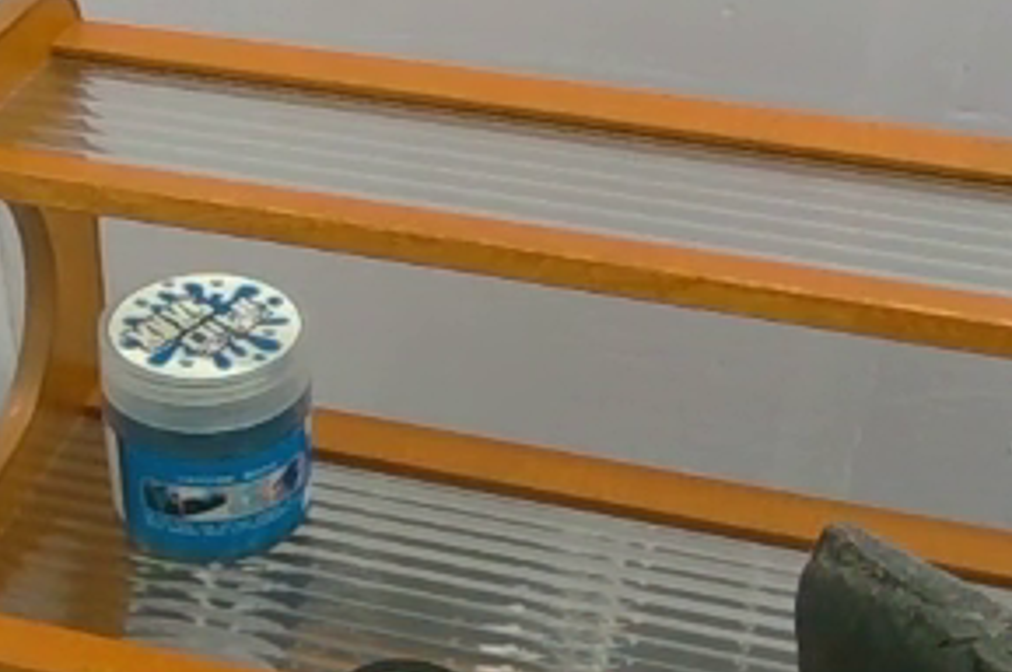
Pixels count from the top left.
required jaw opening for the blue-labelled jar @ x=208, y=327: 5.8 centimetres
